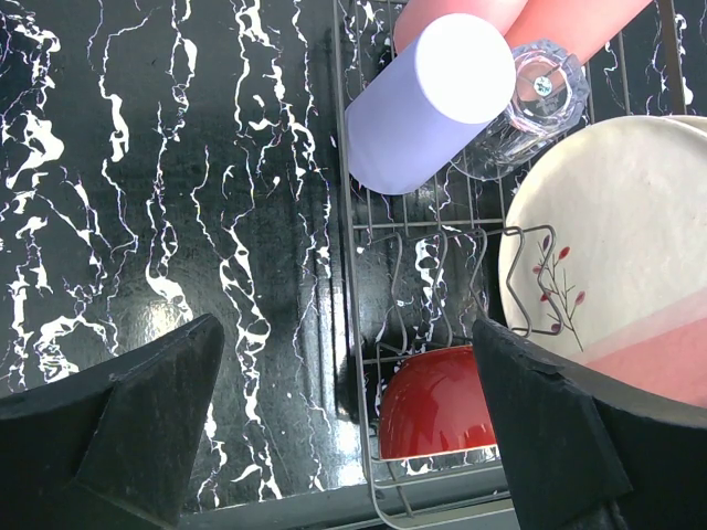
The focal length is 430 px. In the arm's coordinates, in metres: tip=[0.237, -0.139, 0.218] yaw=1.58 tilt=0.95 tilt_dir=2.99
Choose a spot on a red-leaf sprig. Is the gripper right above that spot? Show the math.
Red-leaf sprig: pixel (560, 294)
Where the gripper would land: (293, 309)
Offset right in the picture ~ 0.197 m
Offset up in the picture ~ 0.015 m
Picture right, in the arm's axes = (cos(yaw), sin(yaw)) = (cos(1.58), sin(1.58)) = (-0.009, 1.000)
Picture up, in the arm's axes = (-sin(yaw), cos(yaw)) = (-1.000, -0.009)
Move = offset right * picture right + offset up * picture up = 0.197 * (-0.009, 1.000) + 0.015 * (-1.000, -0.009) = (-0.017, 0.197) m
Target = tip + move = (0.237, -0.139) + (-0.017, 0.197) = (0.220, 0.058) m
Length of the move = sqrt((-0.017)**2 + 0.197**2) = 0.198 m
Lined up (within 0.02 m)? 0.198 >= 0.02, so no
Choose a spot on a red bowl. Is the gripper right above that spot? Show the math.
Red bowl: pixel (442, 403)
Where the gripper would land: (293, 309)
Offset right in the picture ~ 0.082 m
Offset up in the picture ~ -0.054 m
Picture right, in the arm's axes = (cos(yaw), sin(yaw)) = (cos(1.58), sin(1.58)) = (-0.009, 1.000)
Picture up, in the arm's axes = (-sin(yaw), cos(yaw)) = (-1.000, -0.009)
Move = offset right * picture right + offset up * picture up = 0.082 * (-0.009, 1.000) + (-0.054) * (-1.000, -0.009) = (0.053, 0.082) m
Target = tip + move = (0.237, -0.139) + (0.053, 0.082) = (0.290, -0.057) m
Length of the move = sqrt(0.053**2 + 0.082**2) = 0.098 m
Lined up (within 0.02 m)? 0.098 >= 0.02, so no
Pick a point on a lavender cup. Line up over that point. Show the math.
Lavender cup: pixel (425, 106)
Where the gripper would land: (293, 309)
Offset right in the picture ~ 0.052 m
Offset up in the picture ~ 0.111 m
Picture right, in the arm's axes = (cos(yaw), sin(yaw)) = (cos(1.58), sin(1.58)) = (-0.009, 1.000)
Picture up, in the arm's axes = (-sin(yaw), cos(yaw)) = (-1.000, -0.009)
Move = offset right * picture right + offset up * picture up = 0.052 * (-0.009, 1.000) + 0.111 * (-1.000, -0.009) = (-0.111, 0.051) m
Target = tip + move = (0.237, -0.139) + (-0.111, 0.051) = (0.126, -0.088) m
Length of the move = sqrt((-0.111)**2 + 0.051**2) = 0.122 m
Lined up already (within 0.02 m)? 0.122 >= 0.02, so no
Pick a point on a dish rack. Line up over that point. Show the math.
Dish rack: pixel (352, 277)
Where the gripper would land: (293, 309)
Offset right in the picture ~ 0.048 m
Offset up in the picture ~ 0.028 m
Picture right, in the arm's axes = (cos(yaw), sin(yaw)) = (cos(1.58), sin(1.58)) = (-0.009, 1.000)
Picture up, in the arm's axes = (-sin(yaw), cos(yaw)) = (-1.000, -0.009)
Move = offset right * picture right + offset up * picture up = 0.048 * (-0.009, 1.000) + 0.028 * (-1.000, -0.009) = (-0.028, 0.048) m
Target = tip + move = (0.237, -0.139) + (-0.028, 0.048) = (0.209, -0.091) m
Length of the move = sqrt((-0.028)**2 + 0.048**2) = 0.056 m
Lined up already (within 0.02 m)? 0.056 >= 0.02, so no
